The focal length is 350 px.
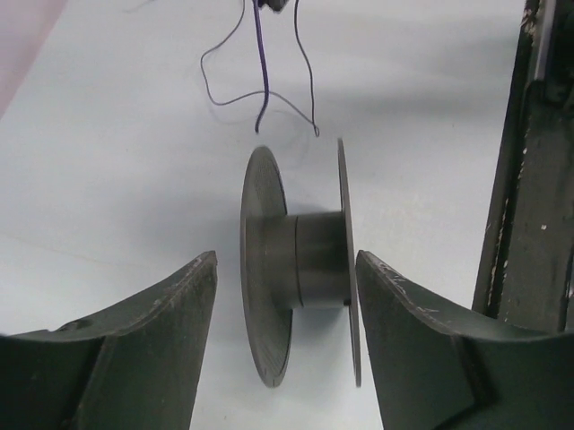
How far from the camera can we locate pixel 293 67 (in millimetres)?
487

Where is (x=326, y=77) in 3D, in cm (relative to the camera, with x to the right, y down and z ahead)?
(4.9, -18.3, 47.4)

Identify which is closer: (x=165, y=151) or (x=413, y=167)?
(x=413, y=167)

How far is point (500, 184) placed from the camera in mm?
401

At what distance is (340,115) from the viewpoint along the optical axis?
453mm

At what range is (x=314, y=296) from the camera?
0.29 m

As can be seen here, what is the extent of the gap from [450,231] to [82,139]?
0.51 m

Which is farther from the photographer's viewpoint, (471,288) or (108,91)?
(108,91)

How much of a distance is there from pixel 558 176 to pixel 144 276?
49.2cm

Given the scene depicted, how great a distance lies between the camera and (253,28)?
52.0 cm

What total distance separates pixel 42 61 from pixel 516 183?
2.331 feet

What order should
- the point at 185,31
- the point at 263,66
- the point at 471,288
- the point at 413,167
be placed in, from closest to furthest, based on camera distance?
the point at 471,288 → the point at 413,167 → the point at 263,66 → the point at 185,31

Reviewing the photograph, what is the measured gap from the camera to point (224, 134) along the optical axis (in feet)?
1.54

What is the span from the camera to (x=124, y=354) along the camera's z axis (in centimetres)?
6.7

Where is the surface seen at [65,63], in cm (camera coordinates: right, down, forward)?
(-35.8, -23.8, 55.7)

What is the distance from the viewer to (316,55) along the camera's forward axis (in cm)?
48.7

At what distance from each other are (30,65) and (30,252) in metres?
0.32

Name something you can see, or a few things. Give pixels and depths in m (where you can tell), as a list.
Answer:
- round dark grey spool (314, 260): 0.277 m
- very thin dark curling wire (258, 92)
